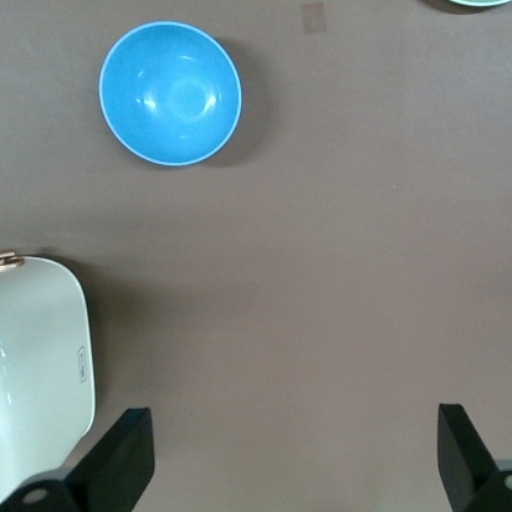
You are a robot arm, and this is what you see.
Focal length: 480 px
[request] Set the gripper width for the bowl at (170, 85): how wide is it?
a) 8 cm
b) 14 cm
[reply] b) 14 cm
[request] I need to know which of the bowl at (170, 85) and the toaster is farther from the camera.
a) the bowl
b) the toaster
[reply] a) the bowl
